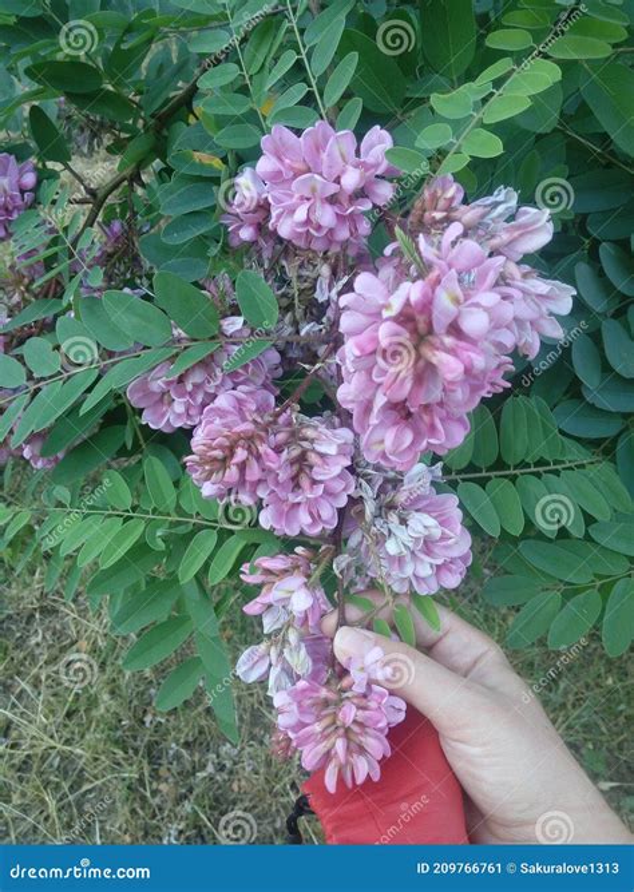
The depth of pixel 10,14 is 30.2 inches.
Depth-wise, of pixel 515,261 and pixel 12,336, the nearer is pixel 515,261.
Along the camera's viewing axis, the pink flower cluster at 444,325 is 21.7 inches out.
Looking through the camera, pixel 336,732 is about 25.8 inches away.
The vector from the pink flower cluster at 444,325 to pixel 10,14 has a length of 14.6 inches.
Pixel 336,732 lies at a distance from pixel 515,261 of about 9.5 inches.
